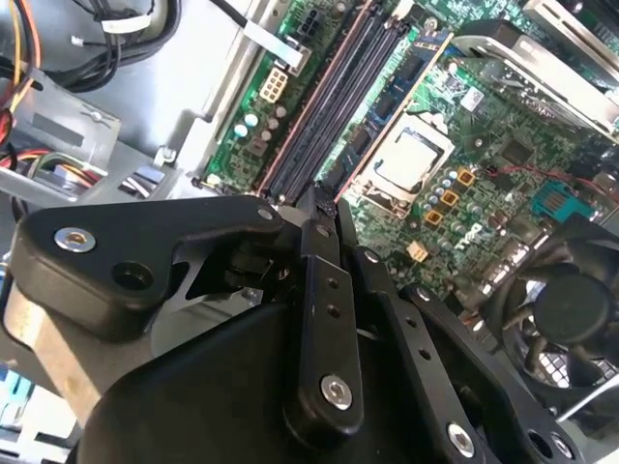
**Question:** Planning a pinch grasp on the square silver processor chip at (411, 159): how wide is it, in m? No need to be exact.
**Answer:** 0.04 metres

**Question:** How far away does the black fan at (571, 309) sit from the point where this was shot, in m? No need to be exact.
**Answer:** 0.22 metres

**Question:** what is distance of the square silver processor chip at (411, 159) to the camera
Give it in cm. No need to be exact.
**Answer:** 27 centimetres

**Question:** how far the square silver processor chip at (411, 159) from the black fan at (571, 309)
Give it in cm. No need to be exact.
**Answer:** 13 centimetres

